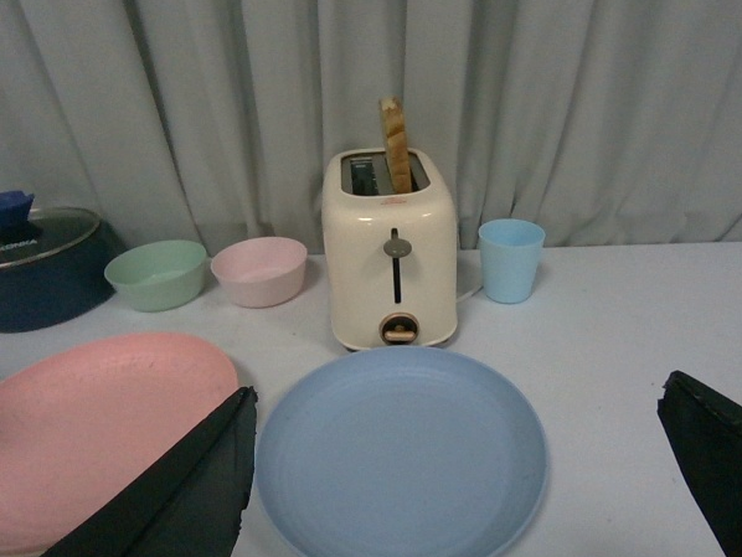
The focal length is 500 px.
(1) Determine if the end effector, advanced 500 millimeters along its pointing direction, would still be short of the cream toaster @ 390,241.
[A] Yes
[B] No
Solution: [B]
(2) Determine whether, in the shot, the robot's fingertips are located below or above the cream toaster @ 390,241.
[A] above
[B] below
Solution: [B]
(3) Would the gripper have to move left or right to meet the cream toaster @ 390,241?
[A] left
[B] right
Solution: [A]
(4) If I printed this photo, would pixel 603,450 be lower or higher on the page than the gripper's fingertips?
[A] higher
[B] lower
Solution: [B]
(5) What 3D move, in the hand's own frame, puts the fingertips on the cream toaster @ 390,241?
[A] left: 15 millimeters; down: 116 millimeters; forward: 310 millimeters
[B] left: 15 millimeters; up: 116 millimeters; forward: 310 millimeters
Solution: [A]
